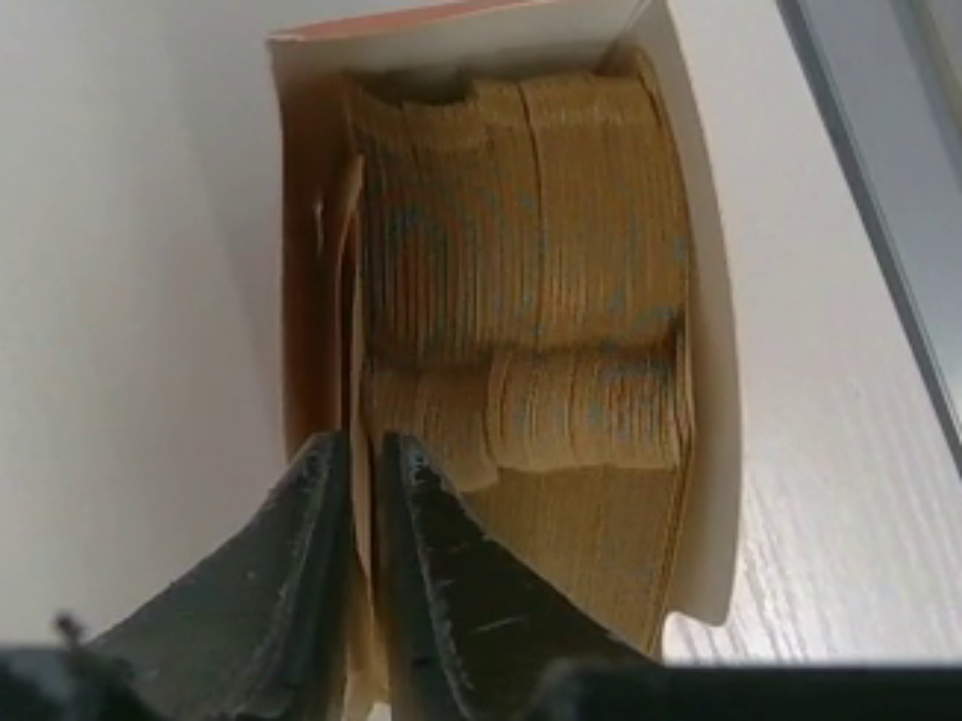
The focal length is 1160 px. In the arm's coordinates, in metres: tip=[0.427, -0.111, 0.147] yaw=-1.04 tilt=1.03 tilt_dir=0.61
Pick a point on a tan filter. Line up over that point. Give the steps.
Tan filter: at (525, 251)
Where the gripper would land: (372, 462)
Error right in the image ≈ 0.022 m
Error up in the image ≈ 0.029 m
Image right, in the arm's axes = (cos(yaw), sin(yaw)) = (cos(-1.04), sin(-1.04)) = (0.506, -0.862)
Image up, in the arm's axes = (-sin(yaw), cos(yaw)) = (0.862, 0.506)
Move = error right × image right + error up × image up = 0.022 × (0.506, -0.862) + 0.029 × (0.862, 0.506) = (0.036, -0.004) m
Target = tip + move = (0.427, -0.111) + (0.036, -0.004) = (0.463, -0.115) m
Length of the move = √(0.036² + (-0.004)²) = 0.036 m
Lined up already (within 0.02 m)? 0.036 ≥ 0.02, so no
